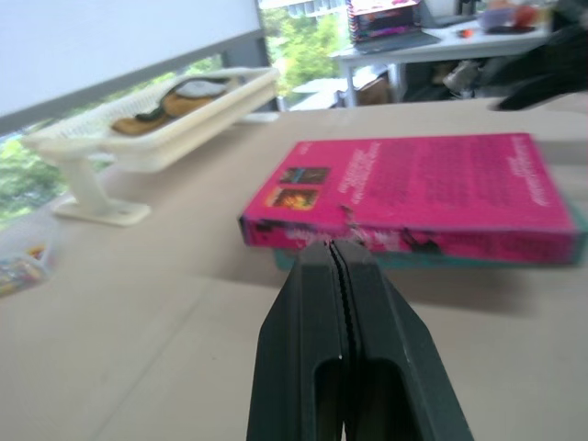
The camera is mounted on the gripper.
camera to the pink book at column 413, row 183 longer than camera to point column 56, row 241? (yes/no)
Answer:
no
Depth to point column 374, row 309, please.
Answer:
About 0.066 meters.
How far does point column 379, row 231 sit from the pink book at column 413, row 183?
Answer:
Approximately 0.062 meters.
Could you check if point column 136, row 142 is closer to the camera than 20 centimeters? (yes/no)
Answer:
no
